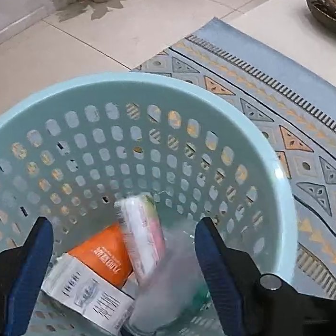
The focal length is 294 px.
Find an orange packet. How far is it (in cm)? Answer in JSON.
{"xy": [103, 254], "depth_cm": 33.1}
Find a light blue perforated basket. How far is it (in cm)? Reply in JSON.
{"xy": [13, 178], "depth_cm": 26.9}
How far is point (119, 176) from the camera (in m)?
0.34
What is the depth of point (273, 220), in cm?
16.5
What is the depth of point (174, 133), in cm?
26.7
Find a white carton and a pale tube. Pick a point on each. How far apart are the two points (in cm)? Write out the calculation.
White carton: at (89, 297), depth ≈ 30.0 cm
Pale tube: at (142, 230), depth ≈ 32.6 cm
Offset in the image plane ≈ 9.5 cm
Depth offset = 32.6 - 30.0 = 2.6 cm
Distance = √(offset in the image plane² + depth offset²) = √(9.5² + 2.6²) = 9.8 cm
